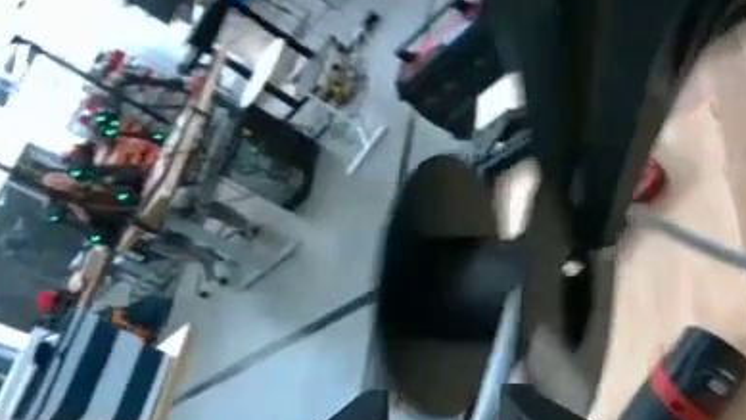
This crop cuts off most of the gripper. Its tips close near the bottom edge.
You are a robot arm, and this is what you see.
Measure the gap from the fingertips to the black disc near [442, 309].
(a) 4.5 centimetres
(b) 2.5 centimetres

(a) 4.5 centimetres

